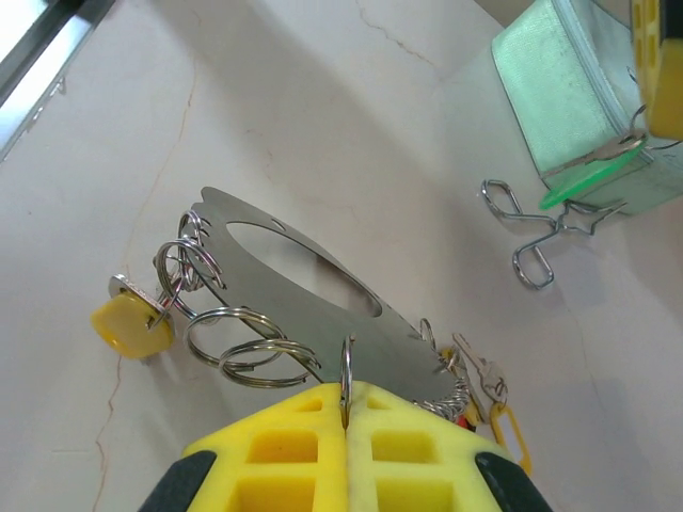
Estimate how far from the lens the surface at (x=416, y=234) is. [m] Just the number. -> 0.291
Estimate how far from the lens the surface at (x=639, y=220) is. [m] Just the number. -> 0.566
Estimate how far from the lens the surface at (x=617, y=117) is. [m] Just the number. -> 0.374
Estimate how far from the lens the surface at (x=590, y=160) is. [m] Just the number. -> 0.396
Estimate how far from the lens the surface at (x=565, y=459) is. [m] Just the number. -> 0.289
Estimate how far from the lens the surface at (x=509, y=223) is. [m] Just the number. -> 0.366
